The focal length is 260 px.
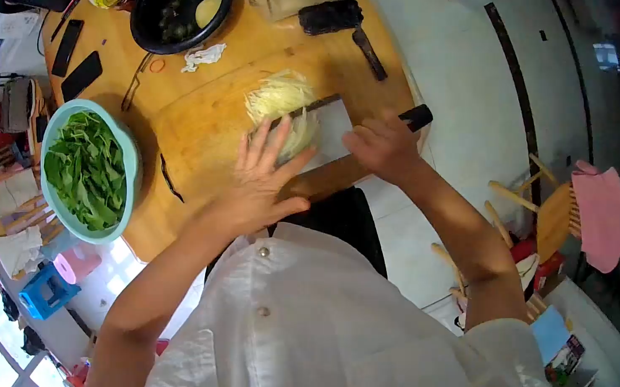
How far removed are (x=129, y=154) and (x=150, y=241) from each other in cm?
27.0

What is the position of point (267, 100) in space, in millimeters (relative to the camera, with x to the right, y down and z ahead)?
(-68, -156, 405)

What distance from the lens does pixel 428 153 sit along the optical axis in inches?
48.68

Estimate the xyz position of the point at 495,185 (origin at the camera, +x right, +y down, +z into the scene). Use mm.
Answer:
(1159, -61, 1298)

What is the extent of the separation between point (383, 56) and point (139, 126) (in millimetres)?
516

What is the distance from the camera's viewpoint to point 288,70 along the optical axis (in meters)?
0.416

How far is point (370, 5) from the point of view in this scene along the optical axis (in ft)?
1.333

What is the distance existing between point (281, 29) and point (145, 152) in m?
0.373

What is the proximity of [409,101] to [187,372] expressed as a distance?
21.04 inches

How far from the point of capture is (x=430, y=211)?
324 mm

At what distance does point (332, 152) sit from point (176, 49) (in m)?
0.323

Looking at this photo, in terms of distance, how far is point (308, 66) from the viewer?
0.428 meters

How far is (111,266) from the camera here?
1.409m

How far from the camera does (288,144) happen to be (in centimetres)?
37.6

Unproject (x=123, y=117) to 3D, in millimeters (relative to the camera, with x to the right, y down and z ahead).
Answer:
(-407, -177, 443)

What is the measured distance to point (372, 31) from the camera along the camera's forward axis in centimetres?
41.6

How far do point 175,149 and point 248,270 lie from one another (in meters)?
0.339

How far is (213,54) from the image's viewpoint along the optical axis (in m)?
0.417
